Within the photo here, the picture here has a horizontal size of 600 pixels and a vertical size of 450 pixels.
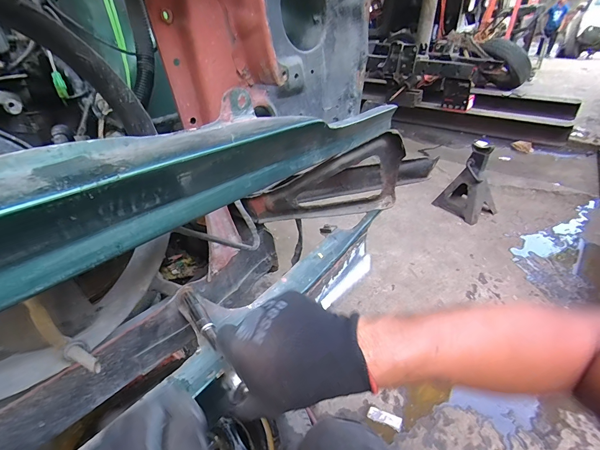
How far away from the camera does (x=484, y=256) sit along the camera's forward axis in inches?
56.59

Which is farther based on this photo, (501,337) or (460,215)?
(460,215)

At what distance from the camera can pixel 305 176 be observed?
41.6 cm

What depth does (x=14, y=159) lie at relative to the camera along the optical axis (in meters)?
0.172

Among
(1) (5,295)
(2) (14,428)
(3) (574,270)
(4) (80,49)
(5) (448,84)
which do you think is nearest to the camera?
(1) (5,295)

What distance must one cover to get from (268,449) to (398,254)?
100.9cm

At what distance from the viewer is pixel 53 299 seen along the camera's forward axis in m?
0.270

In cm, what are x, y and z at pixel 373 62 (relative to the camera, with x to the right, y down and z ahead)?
(56.3, -125.4, 245.9)

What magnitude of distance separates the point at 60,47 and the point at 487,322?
40.9 centimetres

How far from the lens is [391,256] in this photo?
4.809 ft

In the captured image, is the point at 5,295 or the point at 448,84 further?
the point at 448,84

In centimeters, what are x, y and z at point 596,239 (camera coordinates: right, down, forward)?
(135.5, 6.8, 145.4)

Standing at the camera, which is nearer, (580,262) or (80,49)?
(80,49)

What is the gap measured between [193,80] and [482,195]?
1751mm

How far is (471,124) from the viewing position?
8.093 feet

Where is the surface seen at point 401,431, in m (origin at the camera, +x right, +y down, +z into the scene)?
(0.269, 0.549, 0.845)

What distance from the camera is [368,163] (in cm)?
45.9

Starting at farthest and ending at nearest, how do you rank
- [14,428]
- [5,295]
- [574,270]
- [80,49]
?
[574,270], [14,428], [80,49], [5,295]

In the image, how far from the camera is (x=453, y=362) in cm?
26.0

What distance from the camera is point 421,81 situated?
248.9 centimetres

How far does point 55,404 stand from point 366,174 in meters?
0.444

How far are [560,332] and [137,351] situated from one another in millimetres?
408

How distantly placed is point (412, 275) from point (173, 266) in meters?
1.068
